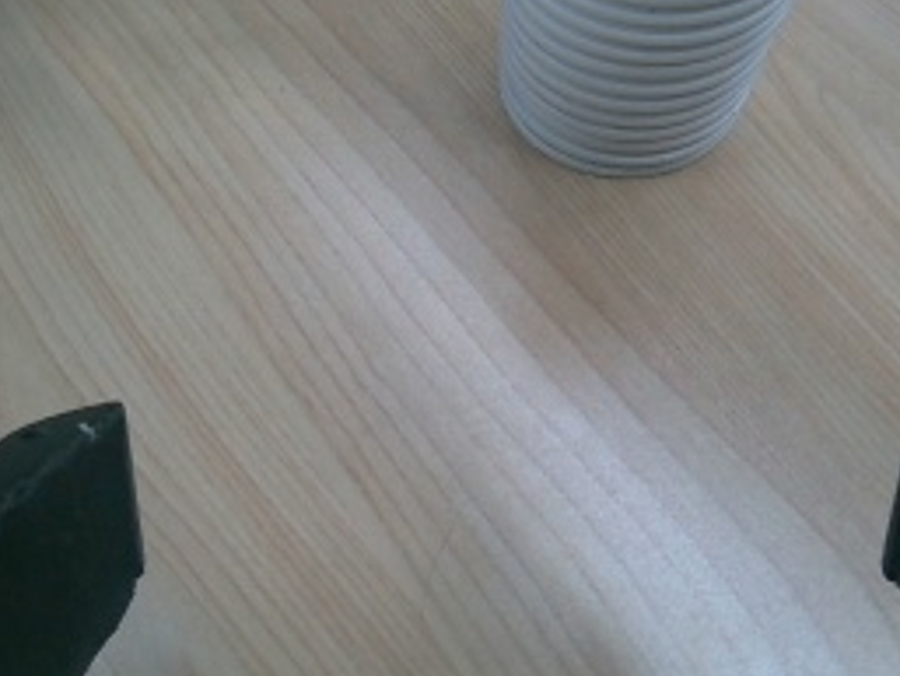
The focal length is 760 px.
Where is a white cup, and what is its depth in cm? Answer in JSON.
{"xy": [639, 40], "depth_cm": 17.0}
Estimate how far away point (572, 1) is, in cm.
17.1
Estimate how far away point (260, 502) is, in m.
0.183
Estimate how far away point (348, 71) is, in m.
0.236
